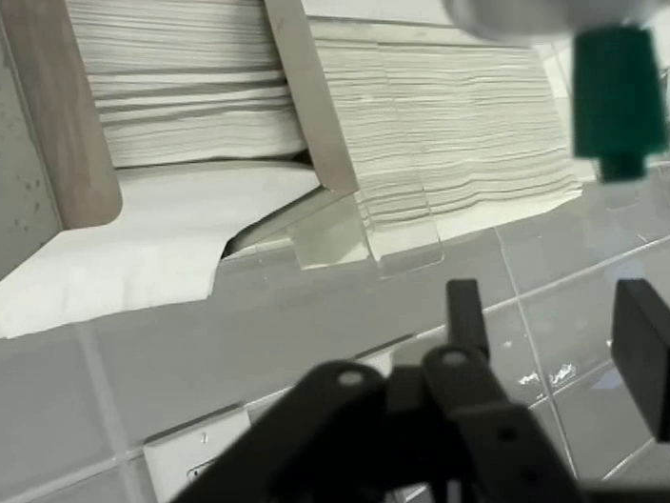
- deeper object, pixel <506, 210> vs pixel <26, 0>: pixel <506, 210>
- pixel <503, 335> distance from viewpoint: 67.1 cm
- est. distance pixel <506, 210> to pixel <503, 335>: 19.3 cm
